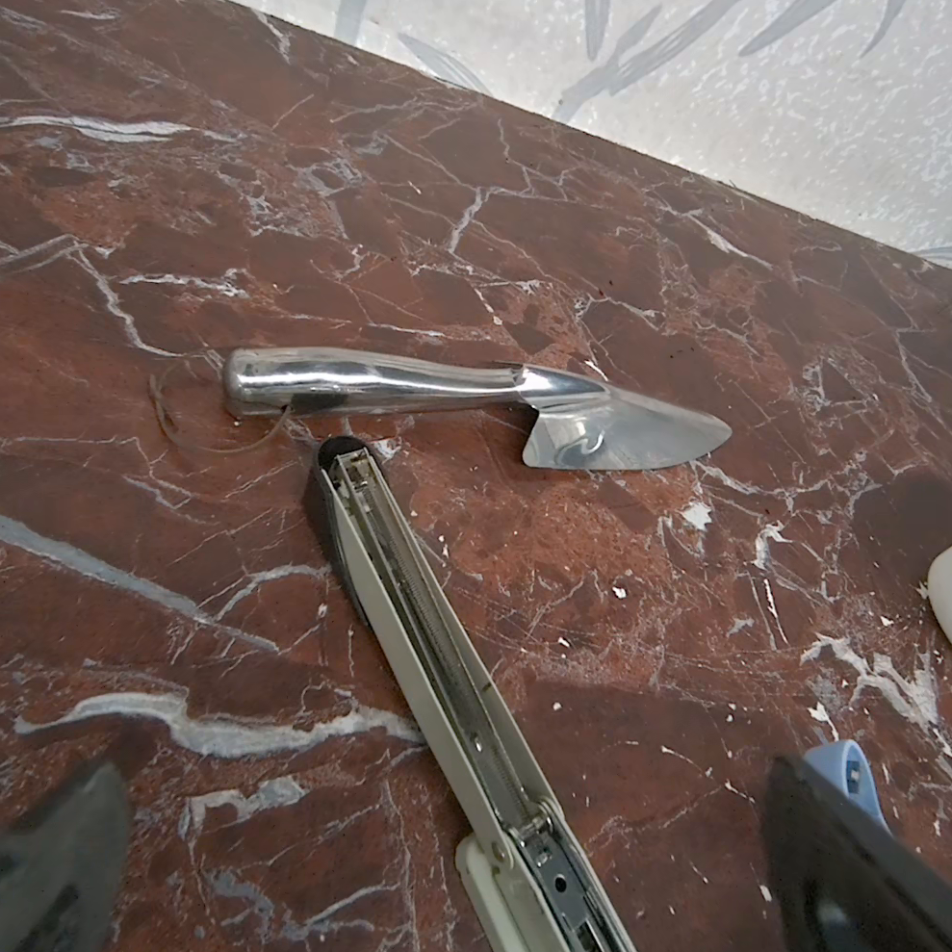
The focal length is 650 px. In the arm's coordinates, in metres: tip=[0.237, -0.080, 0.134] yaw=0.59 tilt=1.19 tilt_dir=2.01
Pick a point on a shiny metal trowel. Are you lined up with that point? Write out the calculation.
Shiny metal trowel: pixel (601, 426)
Where the gripper would land, going straight down: (269, 905)
Error right in the picture ≈ 0.134 m
Error up in the picture ≈ 0.191 m
Picture right, in the arm's axes = (cos(yaw), sin(yaw)) = (cos(0.59), sin(0.59)) = (0.831, 0.556)
Picture up, in the arm's axes = (-sin(yaw), cos(yaw)) = (-0.556, 0.831)
Move = error right × picture right + error up × picture up = 0.134 × (0.831, 0.556) + 0.191 × (-0.556, 0.831) = (0.005, 0.233) m
Goal = tip + move = (0.237, -0.080) + (0.005, 0.233) = (0.242, 0.153) m
Distance to move = √(0.005² + 0.233²) = 0.233 m
Lined up (within 0.02 m)? 0.233 ≥ 0.02, so no
